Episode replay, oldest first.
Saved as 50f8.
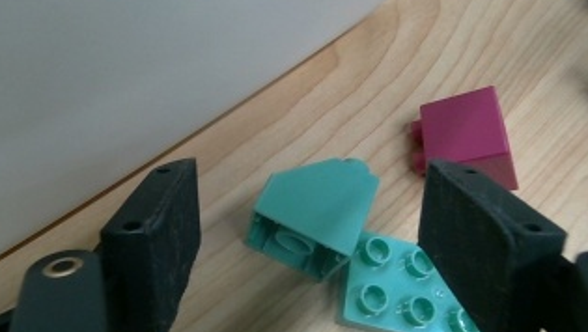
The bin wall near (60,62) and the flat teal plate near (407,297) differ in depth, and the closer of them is the bin wall.
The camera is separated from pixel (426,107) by 17.1cm.
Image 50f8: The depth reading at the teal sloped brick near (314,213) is 12.0cm.
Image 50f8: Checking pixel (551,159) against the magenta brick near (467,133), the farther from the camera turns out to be pixel (551,159).
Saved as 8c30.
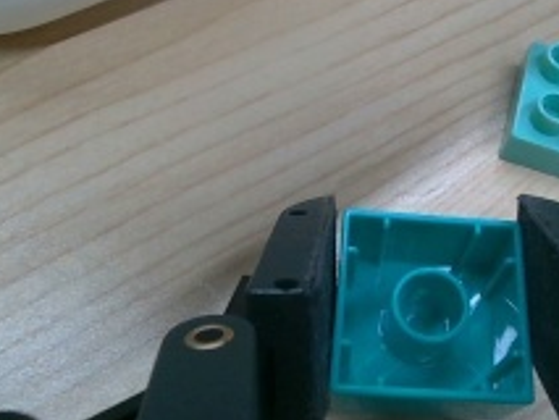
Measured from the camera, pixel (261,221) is 12.4cm away.
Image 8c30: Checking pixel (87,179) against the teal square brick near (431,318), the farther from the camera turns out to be pixel (87,179).
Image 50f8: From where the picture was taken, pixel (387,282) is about 13.6cm away.
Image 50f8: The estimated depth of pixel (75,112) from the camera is 9.3cm.
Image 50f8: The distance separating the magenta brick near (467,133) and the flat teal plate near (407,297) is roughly 6.6cm.
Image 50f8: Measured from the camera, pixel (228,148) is 15.9cm away.
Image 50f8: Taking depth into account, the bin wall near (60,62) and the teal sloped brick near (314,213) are 7.5cm apart.
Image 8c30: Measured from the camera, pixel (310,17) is 15.1cm away.
